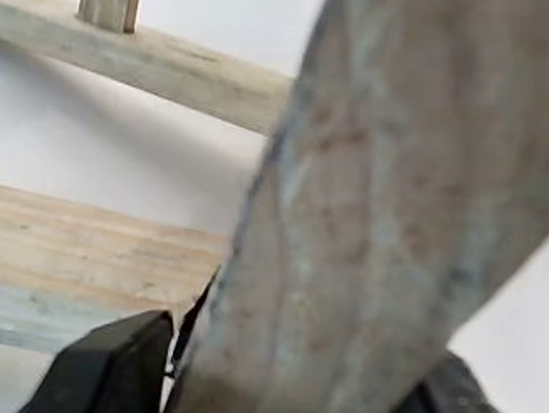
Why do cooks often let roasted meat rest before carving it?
Resting helps the meat hold on to more of its juices when it is cut.
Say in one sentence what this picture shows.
A blurry, greyish-brown streaked piece that looks like wood fills much of the view, with pale wooden bars behind it against a white background.
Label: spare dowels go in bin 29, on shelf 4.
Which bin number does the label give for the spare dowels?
Bin 29
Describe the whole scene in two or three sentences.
A large, out-of-focus greyish-brown piece with streaks along it rises from the bottom of the view to the top right. Behind it on the left are pale wooden bars against a plain white background. Dark parts, probably your gripper's fingers, show at the bottom edge.
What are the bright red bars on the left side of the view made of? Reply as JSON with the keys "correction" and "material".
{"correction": "The bars on the left are not bright red; they are pale tan.", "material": "They look like wood."}
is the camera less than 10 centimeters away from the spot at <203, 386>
yep
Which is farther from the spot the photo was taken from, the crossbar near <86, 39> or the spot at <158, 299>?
The crossbar near <86, 39> is the farther one.
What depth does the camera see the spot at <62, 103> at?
About 25.7 centimeters.
